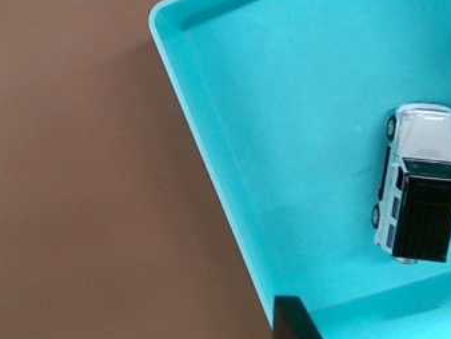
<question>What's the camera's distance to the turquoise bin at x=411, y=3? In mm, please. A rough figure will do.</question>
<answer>424mm</answer>
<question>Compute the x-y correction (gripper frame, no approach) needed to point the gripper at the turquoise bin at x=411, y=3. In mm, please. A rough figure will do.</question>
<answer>right: 221mm, up: 125mm</answer>
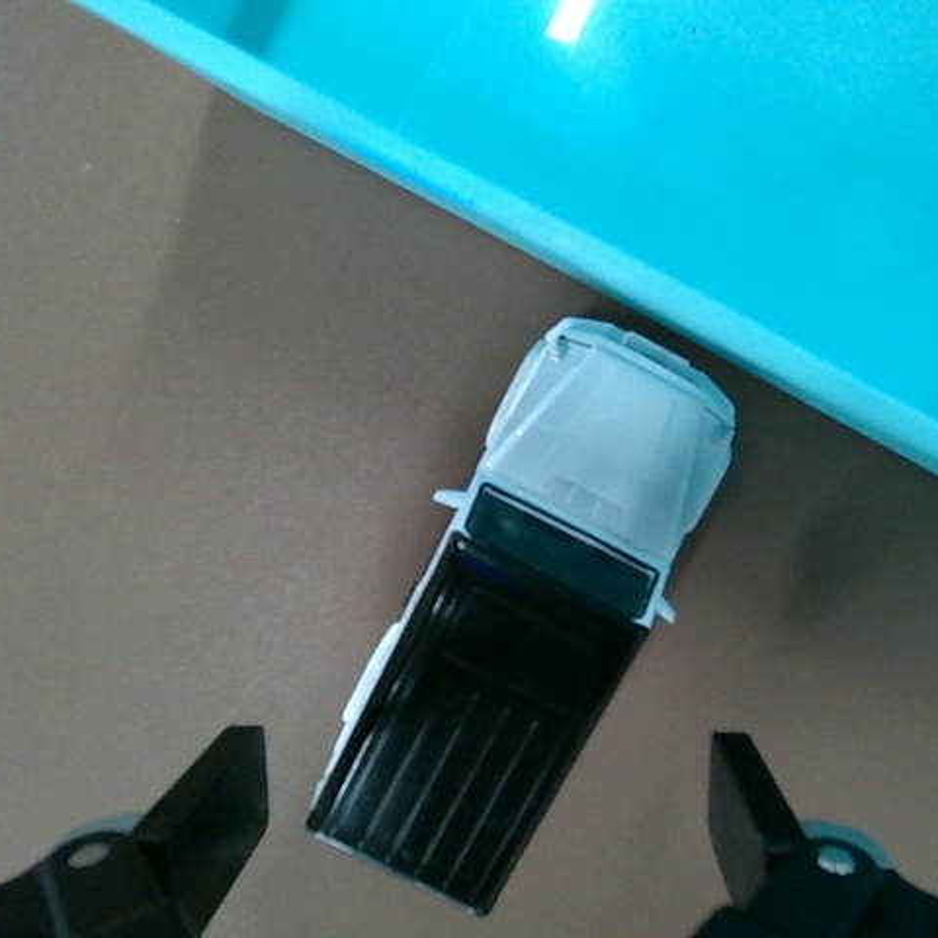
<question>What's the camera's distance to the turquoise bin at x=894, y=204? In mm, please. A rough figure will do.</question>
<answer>179mm</answer>
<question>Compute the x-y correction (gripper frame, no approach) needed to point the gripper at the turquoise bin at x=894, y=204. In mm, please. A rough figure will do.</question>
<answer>right: 95mm, up: 121mm</answer>
